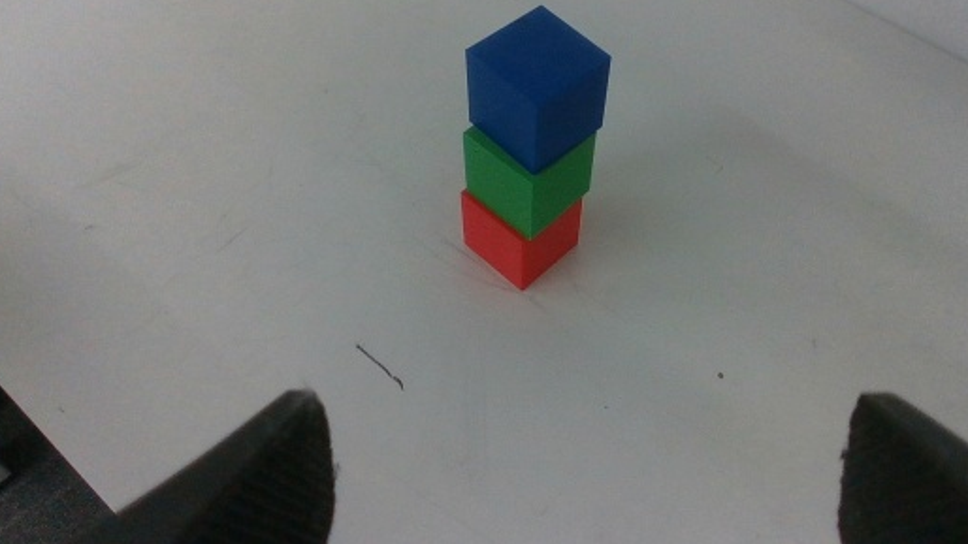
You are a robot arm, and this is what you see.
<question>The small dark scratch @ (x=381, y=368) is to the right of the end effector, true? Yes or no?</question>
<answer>no</answer>
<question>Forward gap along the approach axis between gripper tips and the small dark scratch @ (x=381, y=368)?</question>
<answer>12.4 inches</answer>
